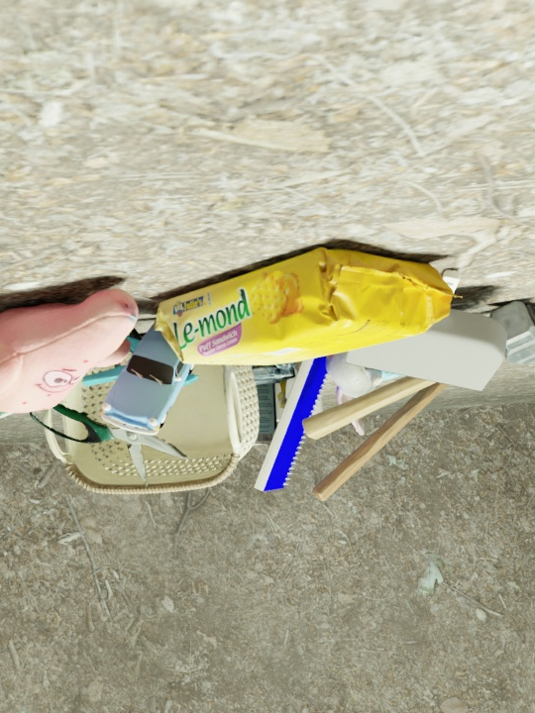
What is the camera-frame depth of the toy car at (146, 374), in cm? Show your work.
Opposite edges: (161, 332), (110, 424)
Real size across the line of sight ≈ 10.0 cm
Size in pixels = √((161 - 110)² + (424 - 332)²) = 105 px
Focal length ≈ 910 px
Depth = focal length · real size / size in pixels = 910 · 10.0 / 105 = 86.7 cm
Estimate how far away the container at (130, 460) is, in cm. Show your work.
Opposite edges: (47, 444), (260, 424)
Real size across the line of sight ≈ 25.8 cm
Size in pixels = √((260 - 47)² + (444 - 424)²) = 214 px
Depth = focal length · real size / size in pixels = 910 · 25.8 / 214 = 109.7 cm
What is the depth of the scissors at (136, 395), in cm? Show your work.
Opposite edges: (46, 431), (164, 338)
Real size across the line of sight ≈ 16.7 cm
Size in pixels = √((164 - 46)² + (431 - 338)²) = 150 px
Depth = focal length · real size / size in pixels = 910 · 16.7 / 150 = 101.3 cm
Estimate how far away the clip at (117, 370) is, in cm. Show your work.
Opposite edges: (82, 380), (198, 377)
Real size across the line of sight ≈ 12.1 cm
Size in pixels = √((198 - 82)² + (380 - 377)²) = 116 px
Depth = focal length · real size / size in pixels = 910 · 12.1 / 116 = 94.9 cm
